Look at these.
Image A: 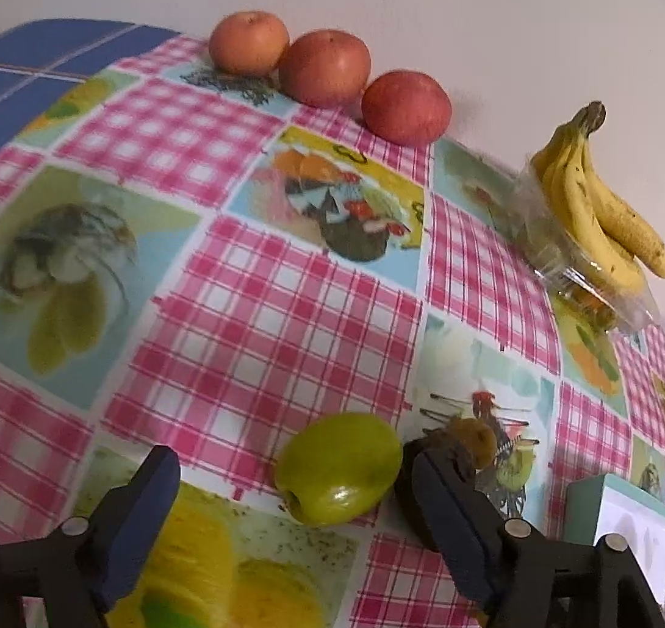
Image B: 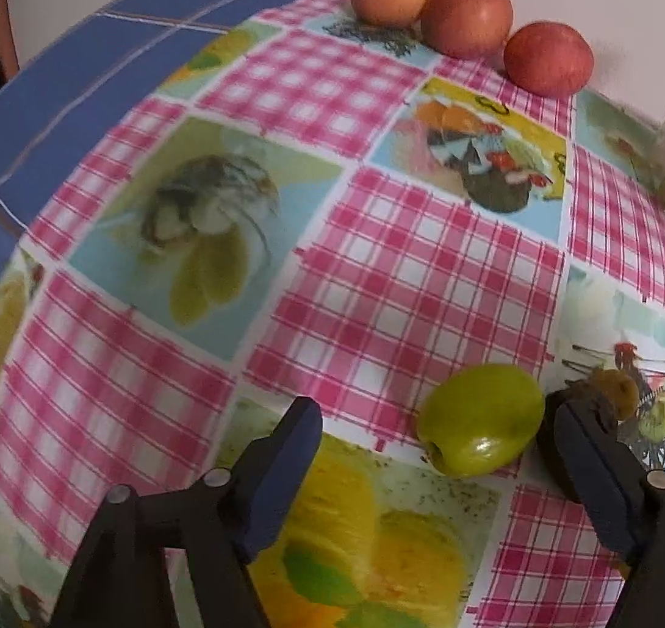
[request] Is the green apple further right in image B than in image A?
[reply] yes
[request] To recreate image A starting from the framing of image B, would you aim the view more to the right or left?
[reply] right
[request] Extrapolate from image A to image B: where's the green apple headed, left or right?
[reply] right
